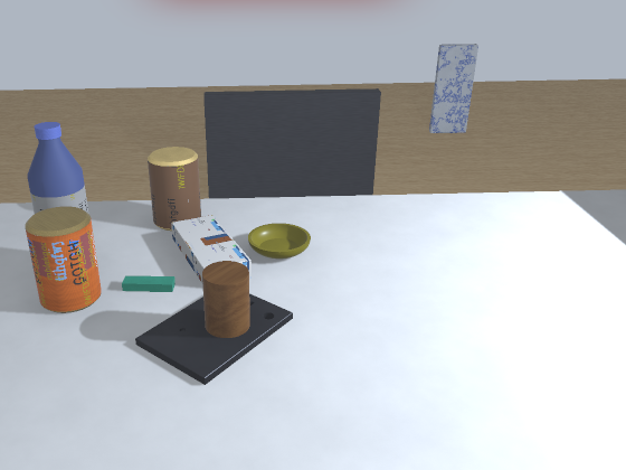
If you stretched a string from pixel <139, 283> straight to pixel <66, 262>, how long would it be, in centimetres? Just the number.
10.3

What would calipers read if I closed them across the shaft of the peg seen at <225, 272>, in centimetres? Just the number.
5.1

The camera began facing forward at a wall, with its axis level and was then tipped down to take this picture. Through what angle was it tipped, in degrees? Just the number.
27

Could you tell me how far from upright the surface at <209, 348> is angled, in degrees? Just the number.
90

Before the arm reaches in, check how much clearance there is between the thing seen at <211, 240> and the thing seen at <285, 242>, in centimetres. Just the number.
2.0

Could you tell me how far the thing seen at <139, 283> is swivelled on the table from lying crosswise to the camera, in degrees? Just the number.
1

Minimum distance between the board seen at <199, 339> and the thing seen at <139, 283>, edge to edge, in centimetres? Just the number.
4.7

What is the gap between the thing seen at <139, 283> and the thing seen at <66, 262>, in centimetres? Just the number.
2.6

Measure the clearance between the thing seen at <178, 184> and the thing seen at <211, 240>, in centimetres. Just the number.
1.8

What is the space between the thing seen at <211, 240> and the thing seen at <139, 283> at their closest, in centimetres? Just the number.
3.2

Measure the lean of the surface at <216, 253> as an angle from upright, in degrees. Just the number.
90

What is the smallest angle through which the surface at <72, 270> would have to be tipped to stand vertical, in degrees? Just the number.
0

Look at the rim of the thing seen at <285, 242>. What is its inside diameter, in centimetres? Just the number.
7.9

